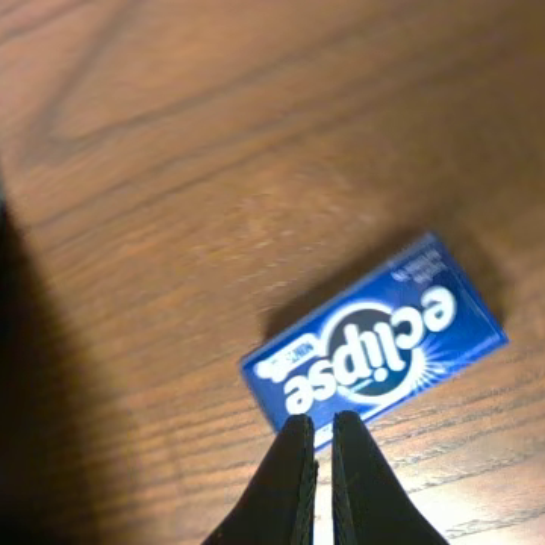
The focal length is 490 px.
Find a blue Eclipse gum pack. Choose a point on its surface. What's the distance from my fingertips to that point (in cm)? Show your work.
Where the fingertips would meet: pixel (315, 450), depth ≈ 9.5 cm
Blue Eclipse gum pack: pixel (406, 327), depth ≈ 14.4 cm
Ahead = object depth - fingertip depth = 14.4 - 9.5 = 4.9 cm
Right of the fingertips ≈ 2.7 cm
Down from the fingertips ≈ -1.8 cm
Total distance = sqrt(ahead^2 + right^2 + down^2) = sqrt(4.9^2 + 2.7^2 + (-1.8)^2) = 5.9 cm
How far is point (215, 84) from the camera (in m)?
0.186
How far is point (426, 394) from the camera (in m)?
0.165
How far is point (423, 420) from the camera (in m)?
0.165
